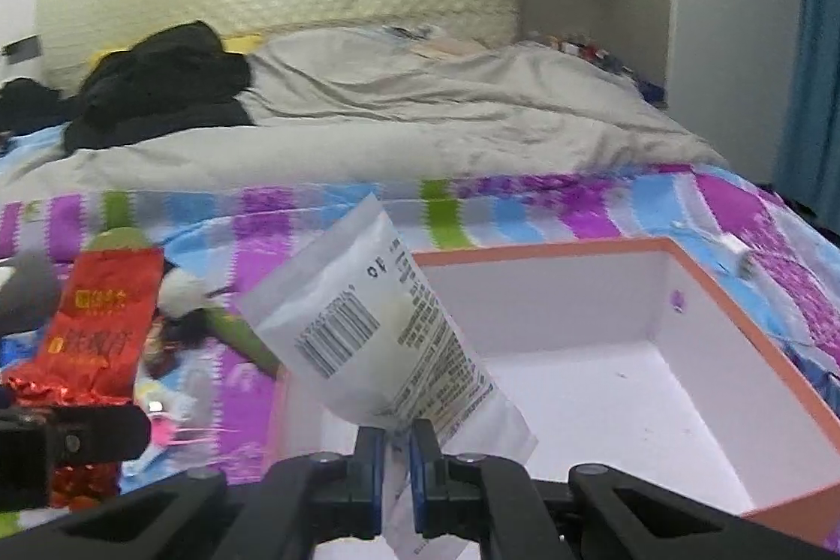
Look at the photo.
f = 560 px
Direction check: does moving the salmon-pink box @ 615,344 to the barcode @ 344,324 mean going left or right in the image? left
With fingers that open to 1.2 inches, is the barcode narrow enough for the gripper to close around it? yes
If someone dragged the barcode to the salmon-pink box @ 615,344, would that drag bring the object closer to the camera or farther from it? farther
